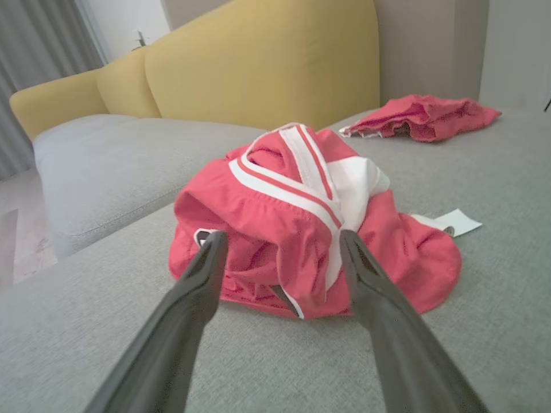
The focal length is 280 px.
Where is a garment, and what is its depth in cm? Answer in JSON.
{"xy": [292, 190], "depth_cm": 15.9}
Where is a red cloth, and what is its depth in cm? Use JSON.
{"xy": [437, 118], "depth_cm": 36.2}
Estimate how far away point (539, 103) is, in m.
0.783
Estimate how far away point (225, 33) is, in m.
0.795
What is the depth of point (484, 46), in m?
0.811
